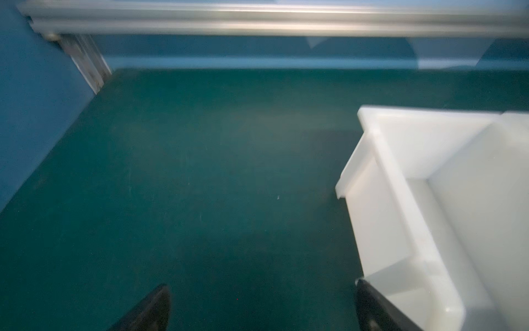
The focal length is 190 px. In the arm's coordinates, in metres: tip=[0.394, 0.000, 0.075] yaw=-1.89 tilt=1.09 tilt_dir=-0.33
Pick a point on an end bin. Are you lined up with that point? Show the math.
End bin: pixel (401, 206)
Spot straight below the gripper: (259, 296)
Gap right in the image ≈ 0.077 m
Gap up in the image ≈ 0.032 m
Image right, in the arm's axes = (cos(yaw), sin(yaw)) = (cos(-1.89), sin(-1.89)) = (-0.314, -0.949)
Image up, in the arm's axes = (-sin(yaw), cos(yaw)) = (0.949, -0.314)
Move = gap right * image right + gap up * image up = 0.077 * (-0.314, -0.949) + 0.032 * (0.949, -0.314) = (0.006, -0.083) m
New position = tip + move = (0.394, 0.000) + (0.006, -0.083) = (0.400, -0.083) m
Length of the move = sqrt(0.006^2 + (-0.083)^2) = 0.083 m
Lined up (within 0.02 m)? 0.083 >= 0.02, so no
